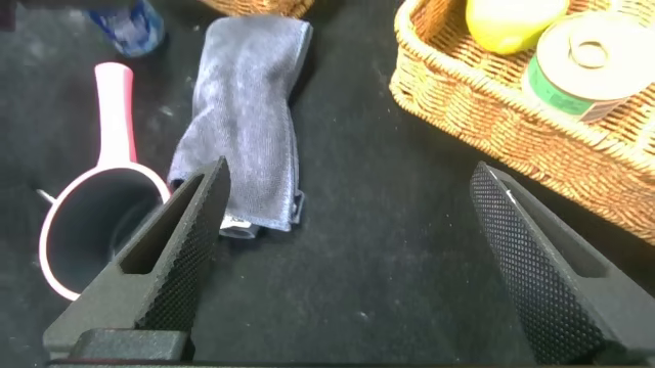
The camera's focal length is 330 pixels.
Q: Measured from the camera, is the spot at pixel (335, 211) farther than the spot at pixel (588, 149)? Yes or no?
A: Yes.
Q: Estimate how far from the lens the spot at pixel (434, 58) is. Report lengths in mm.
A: 194 millimetres.
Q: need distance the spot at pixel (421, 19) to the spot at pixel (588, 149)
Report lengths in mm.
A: 129 millimetres.
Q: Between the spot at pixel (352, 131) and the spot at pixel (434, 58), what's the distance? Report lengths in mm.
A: 86 millimetres.
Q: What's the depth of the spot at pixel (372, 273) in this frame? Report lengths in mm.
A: 227 millimetres.
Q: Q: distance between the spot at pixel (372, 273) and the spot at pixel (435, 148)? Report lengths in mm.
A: 103 millimetres.
